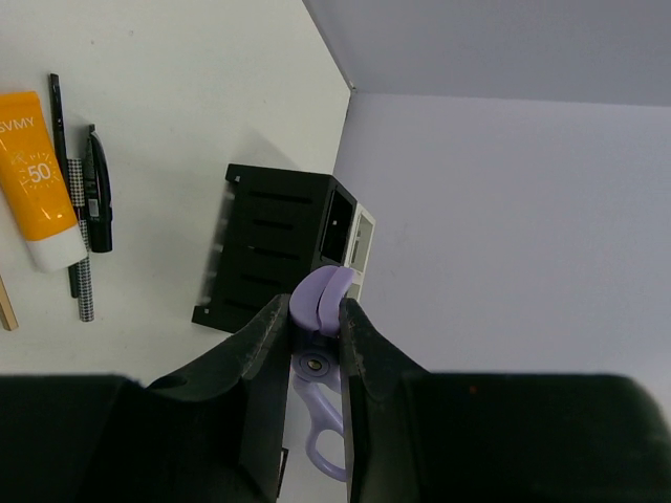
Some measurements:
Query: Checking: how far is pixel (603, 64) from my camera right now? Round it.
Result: Somewhere near 60 cm.
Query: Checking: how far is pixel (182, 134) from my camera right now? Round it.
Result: Somewhere near 40 cm.
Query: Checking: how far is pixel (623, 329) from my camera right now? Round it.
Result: Somewhere near 66 cm.
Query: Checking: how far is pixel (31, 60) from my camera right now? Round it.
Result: Somewhere near 26 cm.
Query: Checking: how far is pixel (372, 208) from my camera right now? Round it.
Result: Somewhere near 81 cm.
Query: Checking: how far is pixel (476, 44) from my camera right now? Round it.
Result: Somewhere near 62 cm.
